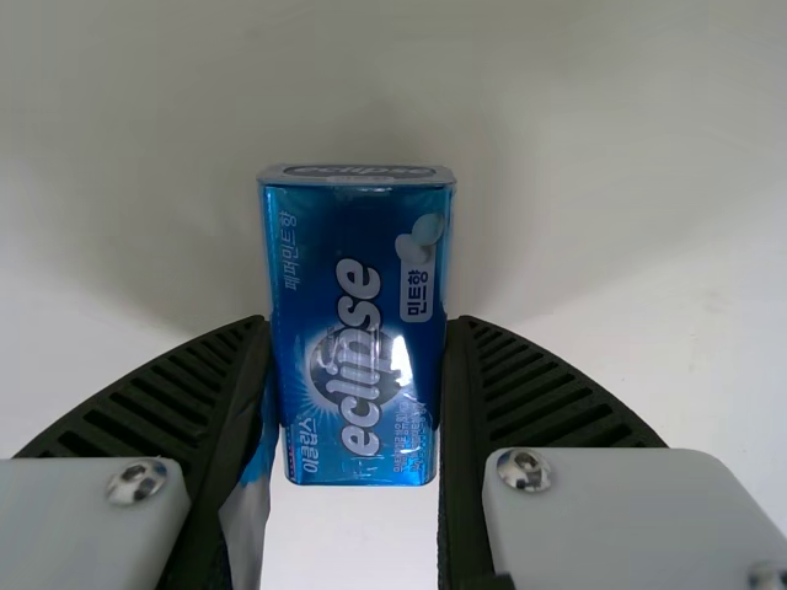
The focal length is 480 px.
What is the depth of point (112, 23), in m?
0.099
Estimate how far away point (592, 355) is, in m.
0.148
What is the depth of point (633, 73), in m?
0.118
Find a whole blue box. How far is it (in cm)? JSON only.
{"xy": [357, 234], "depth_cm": 9.5}
